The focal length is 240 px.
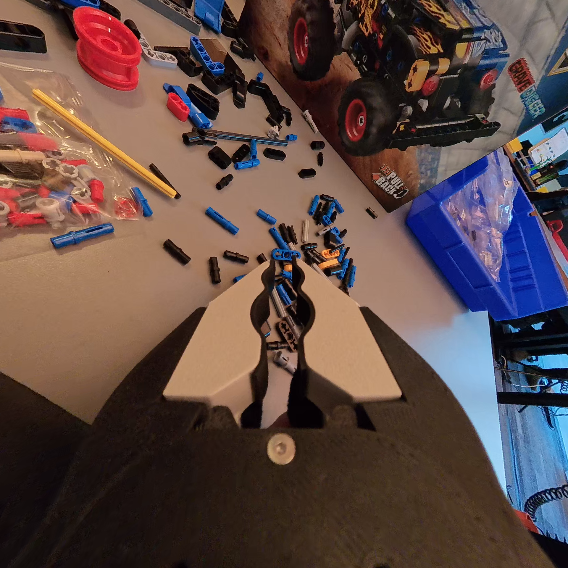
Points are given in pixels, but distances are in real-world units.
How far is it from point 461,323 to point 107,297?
0.41 m

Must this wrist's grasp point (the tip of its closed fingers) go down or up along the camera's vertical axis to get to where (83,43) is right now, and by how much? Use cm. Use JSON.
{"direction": "up", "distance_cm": 11.7}

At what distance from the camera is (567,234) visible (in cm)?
214.3

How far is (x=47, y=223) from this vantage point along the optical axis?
0.11 m

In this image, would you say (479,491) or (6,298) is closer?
(479,491)

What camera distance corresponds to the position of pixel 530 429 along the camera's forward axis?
2.26 metres

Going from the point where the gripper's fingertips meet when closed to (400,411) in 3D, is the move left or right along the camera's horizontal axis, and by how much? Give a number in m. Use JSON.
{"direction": "right", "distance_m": 0.029}

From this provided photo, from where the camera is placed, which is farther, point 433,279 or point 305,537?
point 433,279

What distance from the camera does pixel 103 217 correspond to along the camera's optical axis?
118 mm

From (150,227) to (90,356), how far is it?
0.07m

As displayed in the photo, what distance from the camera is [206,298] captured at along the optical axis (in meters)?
0.14

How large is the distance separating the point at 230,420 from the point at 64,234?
112 millimetres

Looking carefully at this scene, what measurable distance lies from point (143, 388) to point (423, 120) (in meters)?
0.31

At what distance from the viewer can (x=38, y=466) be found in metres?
0.07

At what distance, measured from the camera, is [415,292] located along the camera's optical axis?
29.1 centimetres

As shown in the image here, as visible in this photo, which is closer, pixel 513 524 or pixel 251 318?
pixel 513 524

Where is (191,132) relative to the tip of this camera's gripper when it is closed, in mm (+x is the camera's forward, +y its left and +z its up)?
(9, 63, 87)

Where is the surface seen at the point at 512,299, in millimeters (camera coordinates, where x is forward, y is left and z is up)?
(346, -332, -23)

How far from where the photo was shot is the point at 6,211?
0.09 metres

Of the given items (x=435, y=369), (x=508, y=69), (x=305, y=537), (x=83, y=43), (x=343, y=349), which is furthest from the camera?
(x=435, y=369)

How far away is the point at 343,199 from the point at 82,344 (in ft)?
0.82

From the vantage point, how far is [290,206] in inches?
8.15

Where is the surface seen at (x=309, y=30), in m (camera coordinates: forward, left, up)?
(0.220, -0.024, 0.234)

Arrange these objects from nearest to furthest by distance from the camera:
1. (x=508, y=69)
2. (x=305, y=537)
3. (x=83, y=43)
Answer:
(x=305, y=537) → (x=83, y=43) → (x=508, y=69)

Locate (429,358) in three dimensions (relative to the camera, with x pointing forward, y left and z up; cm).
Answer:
(26.1, -15.9, -8.1)

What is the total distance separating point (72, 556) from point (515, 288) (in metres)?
0.50

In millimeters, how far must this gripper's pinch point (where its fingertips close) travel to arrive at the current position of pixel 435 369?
226
